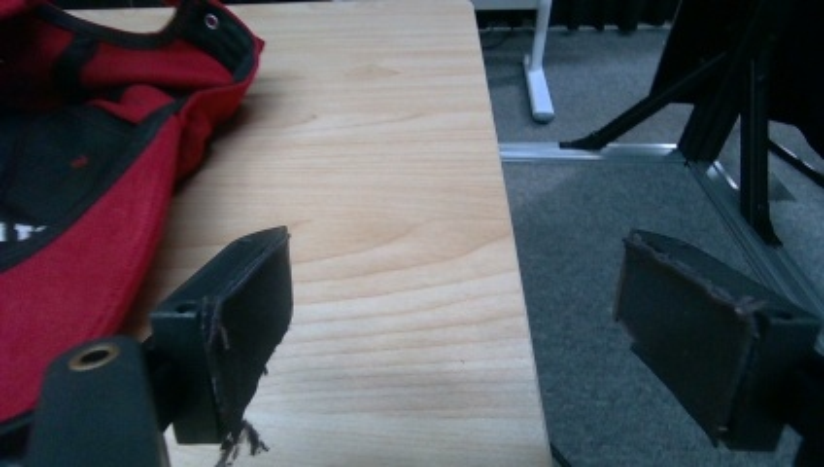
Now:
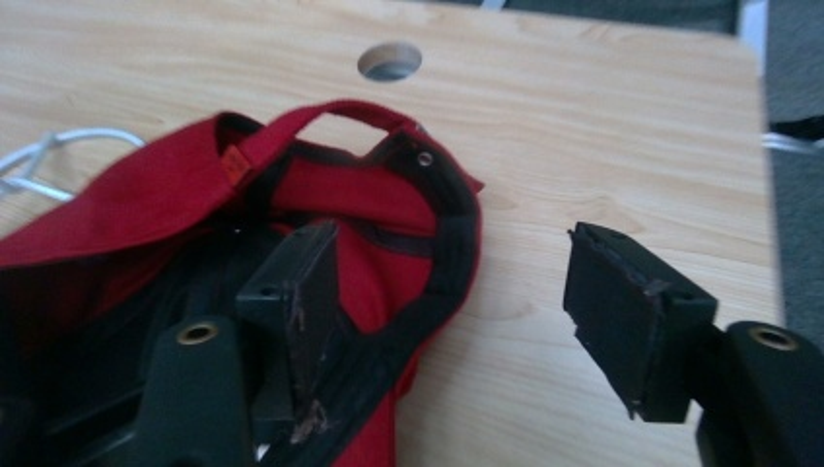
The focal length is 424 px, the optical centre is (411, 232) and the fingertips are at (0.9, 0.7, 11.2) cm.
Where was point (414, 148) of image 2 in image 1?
[201, 9]
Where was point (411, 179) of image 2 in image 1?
[205, 48]
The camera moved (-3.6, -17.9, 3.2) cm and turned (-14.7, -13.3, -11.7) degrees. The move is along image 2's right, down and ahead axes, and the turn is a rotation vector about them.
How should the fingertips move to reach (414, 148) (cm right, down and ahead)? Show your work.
In image 1: (201, 9)
Lens distortion: small
With the camera's turn undone = (201, 9) rotated by (14.7, 13.3, 11.7) degrees = (349, -164)
Disparity in y = -164 − 148 = -312 px
Pixels from centre = -164 − 232 = -396 px
Depth = (focal length × move down − pixels from centre × move ahead) / disparity = (424 × (-17.9) − (-396) × 3.2) / (-312) = (-7589.6 − (-1267.2)) / (-312) = -6322.4 / (-312) = 20.3 cm
Right of the camera = (x − centre x) × depth / focal length = (414 − 411) × 20.3 / 424 = 0.1 cm
Down from the camera = (y − centre y) × depth / focal length = (148 − 232) × 20.3 / 424 = -4.0 cm
From the fingertips = (right, down, depth) − fingertips = (0.1, -4.0, 20.3) − (0.9, 0.7, 11.2) = (-0.8, -4.7, 9.1) cm
Would the fingertips close on that exact spot? no
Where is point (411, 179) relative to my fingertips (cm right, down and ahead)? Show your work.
In image 1: (205, 48)
Lens distortion: small
With the camera's turn undone = (205, 48) rotated by (14.7, 13.3, 11.7) degrees = (348, -113)
Disparity in y = -113 − 179 = -292 px
Pixels from centre = -113 − 232 = -345 px
Depth = (focal length × move down − pixels from centre × move ahead) / disparity = (424 × (-17.9) − (-345) × 3.2) / (-292) = (-7589.6 − (-1104)) / (-292) = -6485.6 / (-292) = 22.2 cm
Right of the camera = (x − centre x) × depth / focal length = (411 − 411) × 22.2 / 424 = 0.0 cm
Down from the camera = (y − centre y) × depth / focal length = (179 − 232) × 22.2 / 424 = -2.8 cm
From the fingertips = (right, down, depth) − fingertips = (0.0, -2.8, 22.2) − (0.9, 0.7, 11.2) = (-0.9, -3.5, 11.0) cm
Would the fingertips close on that exact spot? no
